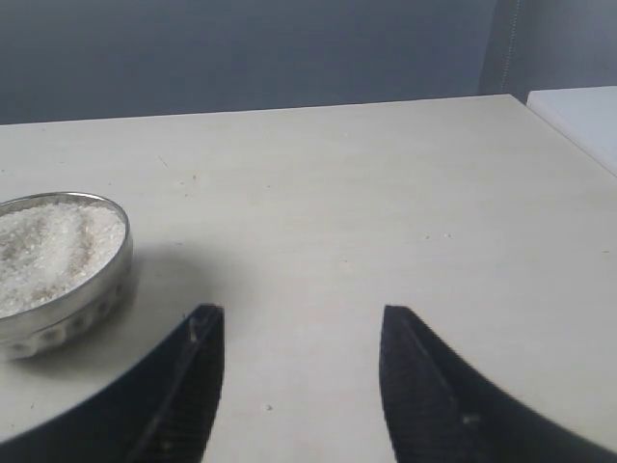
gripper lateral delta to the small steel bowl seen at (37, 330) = Left: 6 in
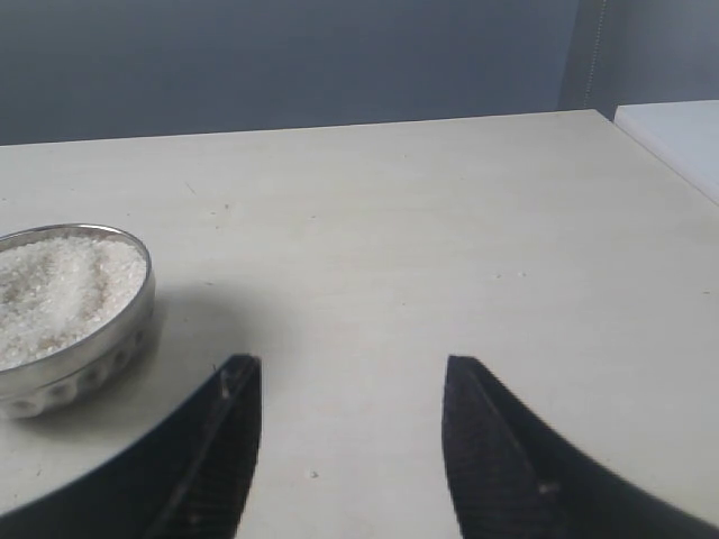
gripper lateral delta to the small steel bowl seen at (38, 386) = Left: 6 in
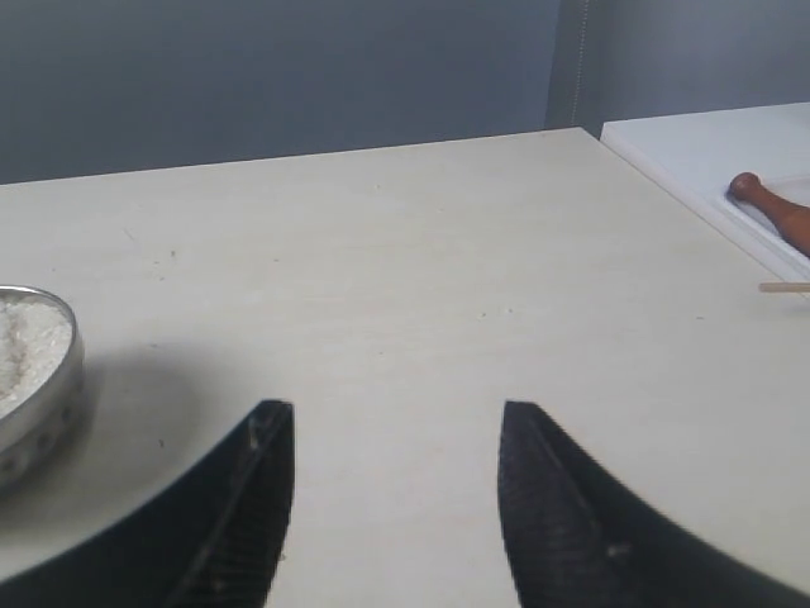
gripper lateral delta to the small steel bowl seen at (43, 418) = Left: 7 in
